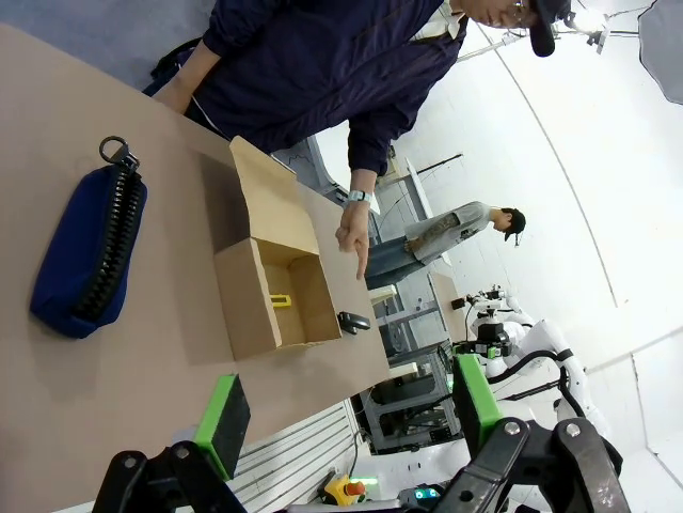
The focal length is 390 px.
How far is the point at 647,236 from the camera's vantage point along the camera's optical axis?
122.30 inches

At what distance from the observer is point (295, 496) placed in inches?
30.25

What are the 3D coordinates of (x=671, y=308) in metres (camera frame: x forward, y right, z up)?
(2.906, 3.369, -0.473)

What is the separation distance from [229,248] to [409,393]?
2.33 meters

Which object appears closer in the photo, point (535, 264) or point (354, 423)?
point (354, 423)

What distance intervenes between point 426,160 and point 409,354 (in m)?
2.34

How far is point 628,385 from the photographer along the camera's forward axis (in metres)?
3.05

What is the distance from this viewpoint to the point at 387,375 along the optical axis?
1177 mm

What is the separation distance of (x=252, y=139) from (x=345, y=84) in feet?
0.81

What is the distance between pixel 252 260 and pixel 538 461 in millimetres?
551

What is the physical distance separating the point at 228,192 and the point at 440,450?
823 mm

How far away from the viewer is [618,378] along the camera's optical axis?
3109 millimetres

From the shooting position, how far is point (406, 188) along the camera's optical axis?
4173 millimetres

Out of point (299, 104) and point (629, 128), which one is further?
point (629, 128)

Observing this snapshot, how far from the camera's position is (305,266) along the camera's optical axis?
2.730ft

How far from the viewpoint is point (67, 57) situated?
41.9cm

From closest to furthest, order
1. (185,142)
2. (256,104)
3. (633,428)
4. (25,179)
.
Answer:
(25,179) → (185,142) → (256,104) → (633,428)

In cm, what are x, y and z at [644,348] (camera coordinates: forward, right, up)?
(302.0, 307.2, -88.4)

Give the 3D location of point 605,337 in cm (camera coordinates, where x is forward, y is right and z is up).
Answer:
(322.1, 265.0, -75.6)

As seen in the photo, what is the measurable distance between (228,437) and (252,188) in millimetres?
586

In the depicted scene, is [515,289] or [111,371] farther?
[515,289]

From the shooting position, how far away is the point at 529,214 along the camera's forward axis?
145.83 inches

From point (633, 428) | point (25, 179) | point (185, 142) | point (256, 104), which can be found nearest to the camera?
point (25, 179)
